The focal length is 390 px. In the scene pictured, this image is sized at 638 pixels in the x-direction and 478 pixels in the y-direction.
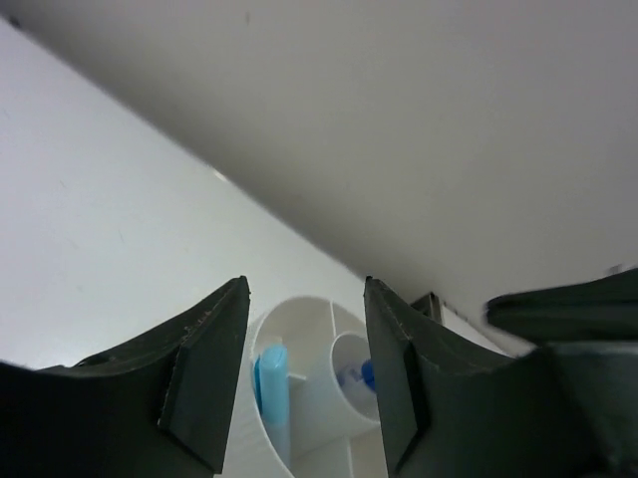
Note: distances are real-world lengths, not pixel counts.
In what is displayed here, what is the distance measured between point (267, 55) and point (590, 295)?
1.374 ft

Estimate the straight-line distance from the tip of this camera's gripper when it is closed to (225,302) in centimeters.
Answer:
4.0

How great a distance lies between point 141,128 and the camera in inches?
17.29

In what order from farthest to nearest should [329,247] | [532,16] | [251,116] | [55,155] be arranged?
[329,247] > [251,116] > [532,16] > [55,155]

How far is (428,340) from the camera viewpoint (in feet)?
0.28

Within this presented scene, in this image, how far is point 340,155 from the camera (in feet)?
1.72

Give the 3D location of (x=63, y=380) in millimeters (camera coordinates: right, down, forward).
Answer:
(-29, 16, 43)

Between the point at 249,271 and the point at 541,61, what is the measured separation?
39.5cm

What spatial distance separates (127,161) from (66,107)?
0.08m

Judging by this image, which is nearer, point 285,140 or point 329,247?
point 285,140

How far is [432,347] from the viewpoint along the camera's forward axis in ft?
0.27

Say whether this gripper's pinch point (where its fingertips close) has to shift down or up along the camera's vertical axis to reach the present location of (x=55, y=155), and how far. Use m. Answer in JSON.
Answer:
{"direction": "up", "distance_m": 0.093}

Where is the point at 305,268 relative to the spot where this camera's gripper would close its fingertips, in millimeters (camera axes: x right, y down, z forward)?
(-15, 18, 342)

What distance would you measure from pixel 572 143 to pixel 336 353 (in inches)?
16.19

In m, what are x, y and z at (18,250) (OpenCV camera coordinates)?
(-0.218, 0.008, 0.277)

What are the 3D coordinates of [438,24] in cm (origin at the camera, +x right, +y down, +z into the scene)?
(12.5, -23.3, 41.9)

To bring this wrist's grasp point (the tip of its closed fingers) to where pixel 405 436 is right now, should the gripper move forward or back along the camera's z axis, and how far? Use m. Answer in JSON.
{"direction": "back", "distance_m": 0.069}

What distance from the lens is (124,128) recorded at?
42.1cm

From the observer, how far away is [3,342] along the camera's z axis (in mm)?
239

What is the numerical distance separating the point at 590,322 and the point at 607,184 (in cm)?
43.7

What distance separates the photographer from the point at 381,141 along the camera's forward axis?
0.51m

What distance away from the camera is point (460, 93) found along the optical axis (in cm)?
46.0

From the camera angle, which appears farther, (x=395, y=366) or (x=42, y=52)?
(x=42, y=52)

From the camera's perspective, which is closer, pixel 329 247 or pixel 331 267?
pixel 331 267

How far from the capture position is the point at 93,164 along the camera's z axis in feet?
1.20

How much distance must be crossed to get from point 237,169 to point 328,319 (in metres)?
0.31

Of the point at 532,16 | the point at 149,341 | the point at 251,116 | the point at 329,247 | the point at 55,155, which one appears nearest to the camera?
the point at 149,341
